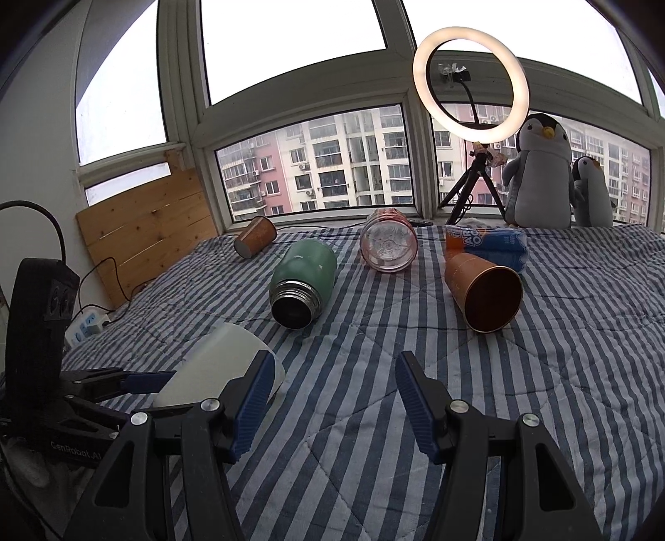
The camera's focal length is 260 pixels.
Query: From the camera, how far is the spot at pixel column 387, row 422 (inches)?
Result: around 6.7 in
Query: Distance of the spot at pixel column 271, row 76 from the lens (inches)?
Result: around 20.9 in
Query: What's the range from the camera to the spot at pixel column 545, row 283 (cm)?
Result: around 26.7 cm
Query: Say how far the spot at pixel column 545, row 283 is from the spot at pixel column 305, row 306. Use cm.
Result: around 32.7 cm
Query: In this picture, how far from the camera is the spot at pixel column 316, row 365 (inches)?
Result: around 9.4 in
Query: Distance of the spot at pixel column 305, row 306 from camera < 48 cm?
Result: yes
